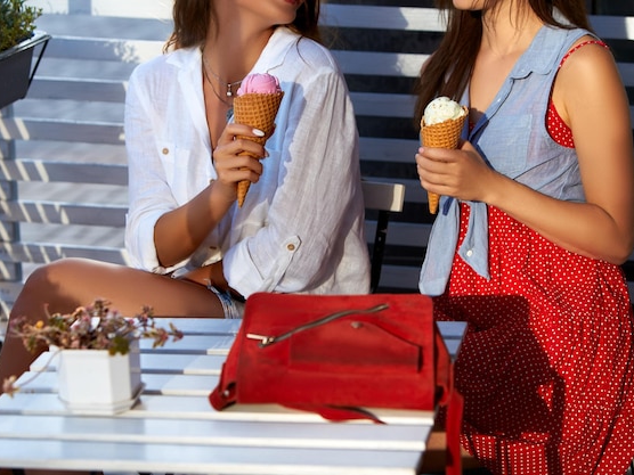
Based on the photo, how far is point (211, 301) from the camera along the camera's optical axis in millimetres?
3064

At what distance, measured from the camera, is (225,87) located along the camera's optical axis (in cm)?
332

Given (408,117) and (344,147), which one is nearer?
(344,147)

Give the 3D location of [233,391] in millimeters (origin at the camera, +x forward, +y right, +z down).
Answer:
(2127, -152, 280)

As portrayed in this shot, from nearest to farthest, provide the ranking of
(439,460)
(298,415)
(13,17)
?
(298,415), (439,460), (13,17)

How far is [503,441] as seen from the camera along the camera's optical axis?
2.79m

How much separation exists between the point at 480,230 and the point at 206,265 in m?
0.78

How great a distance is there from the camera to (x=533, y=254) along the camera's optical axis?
2872 millimetres

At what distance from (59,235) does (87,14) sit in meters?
0.89

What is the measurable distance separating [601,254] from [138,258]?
1.22 meters

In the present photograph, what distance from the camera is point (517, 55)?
3.00m

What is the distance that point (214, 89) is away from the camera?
3.32 meters

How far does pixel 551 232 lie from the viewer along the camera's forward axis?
2769 mm

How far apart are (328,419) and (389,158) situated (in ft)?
7.16

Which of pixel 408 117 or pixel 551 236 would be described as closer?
pixel 551 236

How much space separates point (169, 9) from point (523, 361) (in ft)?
6.68

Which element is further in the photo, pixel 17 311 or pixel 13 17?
pixel 13 17

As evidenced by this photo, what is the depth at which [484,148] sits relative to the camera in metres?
2.95

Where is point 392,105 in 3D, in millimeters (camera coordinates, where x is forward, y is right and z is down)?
(4133, 268, -467)

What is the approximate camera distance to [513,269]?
2876 mm

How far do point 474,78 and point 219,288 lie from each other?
89cm

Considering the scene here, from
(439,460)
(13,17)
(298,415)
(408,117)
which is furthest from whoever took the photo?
(408,117)

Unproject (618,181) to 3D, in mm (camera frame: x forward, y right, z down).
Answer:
(2767, 713, -132)
